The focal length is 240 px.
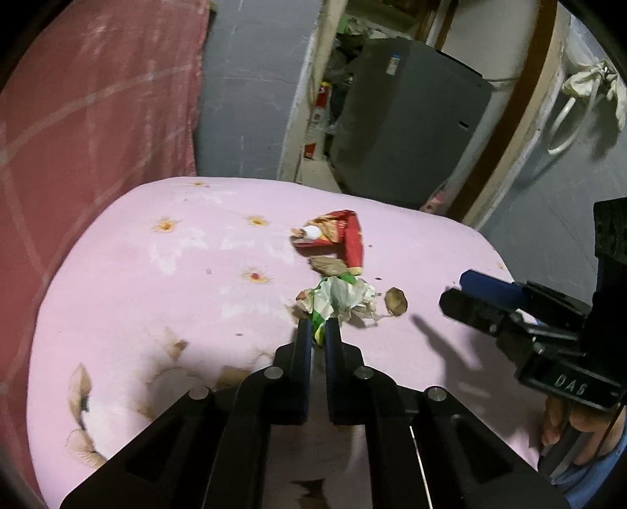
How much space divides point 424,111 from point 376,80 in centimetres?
25.5

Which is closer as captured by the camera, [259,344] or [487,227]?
[259,344]

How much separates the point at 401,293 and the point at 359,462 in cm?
11.4

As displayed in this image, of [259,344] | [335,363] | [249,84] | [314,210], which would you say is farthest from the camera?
[249,84]

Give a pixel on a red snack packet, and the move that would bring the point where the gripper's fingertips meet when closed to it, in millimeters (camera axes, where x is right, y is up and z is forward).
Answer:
(341,235), offset (18, 54, 33)

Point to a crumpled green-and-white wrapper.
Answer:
(337,298)

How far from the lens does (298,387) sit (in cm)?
7.3

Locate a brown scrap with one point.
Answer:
(329, 266)

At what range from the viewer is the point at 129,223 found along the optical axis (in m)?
0.138

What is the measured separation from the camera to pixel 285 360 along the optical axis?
0.088m

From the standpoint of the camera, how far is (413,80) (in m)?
0.654

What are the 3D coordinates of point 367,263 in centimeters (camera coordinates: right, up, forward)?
(4.1, 0.0, 18.4)

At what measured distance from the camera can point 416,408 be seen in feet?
0.206

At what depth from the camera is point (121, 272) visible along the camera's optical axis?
11.2cm

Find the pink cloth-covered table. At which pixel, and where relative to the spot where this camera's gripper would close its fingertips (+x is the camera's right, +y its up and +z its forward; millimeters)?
(176, 274), offset (-81, 28, -6)

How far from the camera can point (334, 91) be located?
1.174 m

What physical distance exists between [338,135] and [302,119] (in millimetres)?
881

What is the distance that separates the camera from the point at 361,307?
12.8cm

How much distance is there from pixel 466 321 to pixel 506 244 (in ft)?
2.926

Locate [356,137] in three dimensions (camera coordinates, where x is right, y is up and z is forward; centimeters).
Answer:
(19.7, 60.4, 102.6)

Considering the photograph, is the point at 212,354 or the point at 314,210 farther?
the point at 314,210
